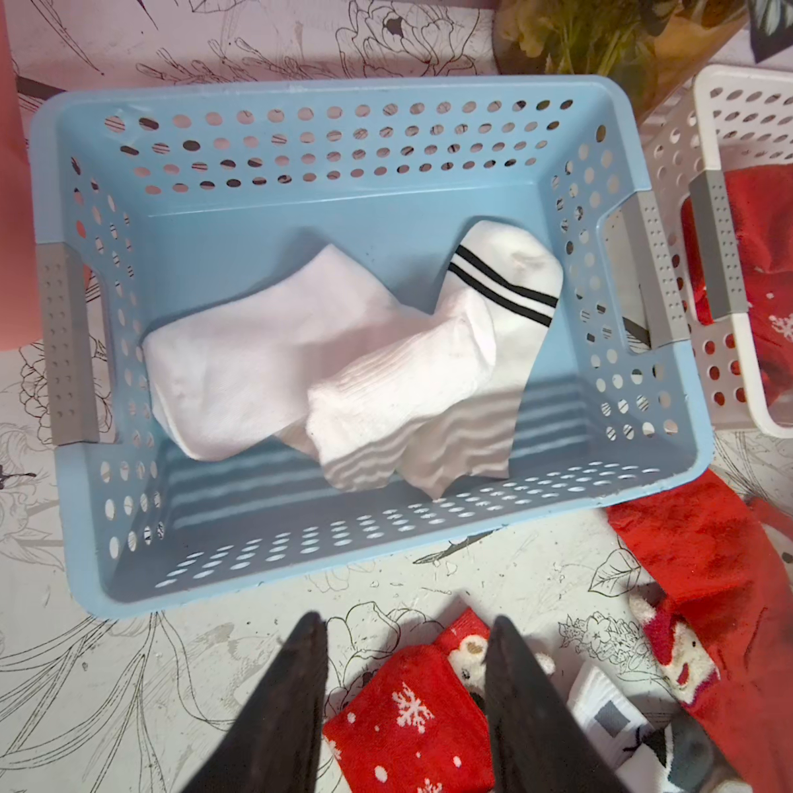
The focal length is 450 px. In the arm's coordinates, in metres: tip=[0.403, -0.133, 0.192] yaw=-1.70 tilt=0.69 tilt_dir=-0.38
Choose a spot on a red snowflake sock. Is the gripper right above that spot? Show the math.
Red snowflake sock: pixel (407, 721)
Going straight down, the gripper lands at: (364, 565)
Error right in the picture ≈ 0.031 m
Error up in the picture ≈ -0.086 m
Picture right, in the arm's axes = (cos(yaw), sin(yaw)) = (cos(-1.70), sin(-1.70)) = (-0.129, -0.992)
Picture up, in the arm's axes = (-sin(yaw), cos(yaw)) = (0.992, -0.129)
Move = error right × picture right + error up × picture up = 0.031 × (-0.129, -0.992) + (-0.086) × (0.992, -0.129) = (-0.089, -0.020) m
Goal = tip + move = (0.403, -0.133) + (-0.089, -0.020) = (0.314, -0.153) m
Distance to move = √((-0.089)² + (-0.020)²) = 0.091 m
Lined up (within 0.02 m)? 0.091 ≥ 0.02, so no
